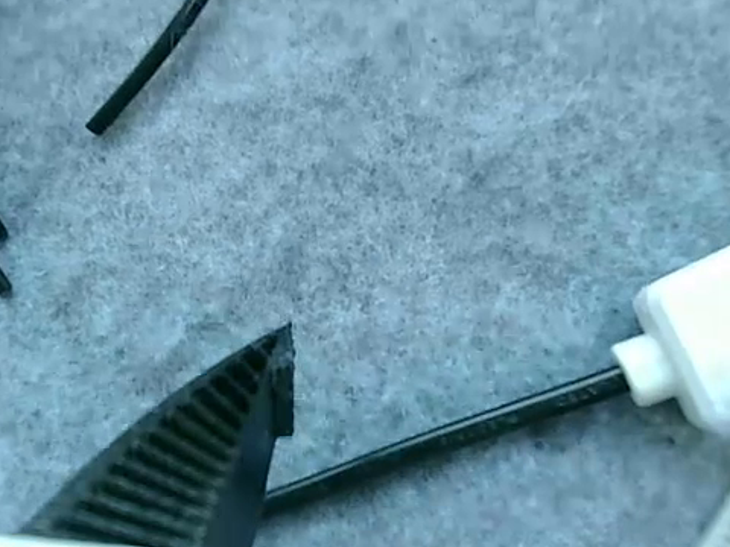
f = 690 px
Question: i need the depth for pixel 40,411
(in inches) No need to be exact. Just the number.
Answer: 6

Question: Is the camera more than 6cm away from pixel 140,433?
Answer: yes

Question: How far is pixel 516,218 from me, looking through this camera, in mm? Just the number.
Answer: 141

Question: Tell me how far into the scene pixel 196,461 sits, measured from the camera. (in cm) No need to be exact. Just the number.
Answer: 9

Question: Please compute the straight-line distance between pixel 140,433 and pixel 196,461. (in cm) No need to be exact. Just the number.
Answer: 1

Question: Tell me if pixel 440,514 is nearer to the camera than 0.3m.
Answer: yes

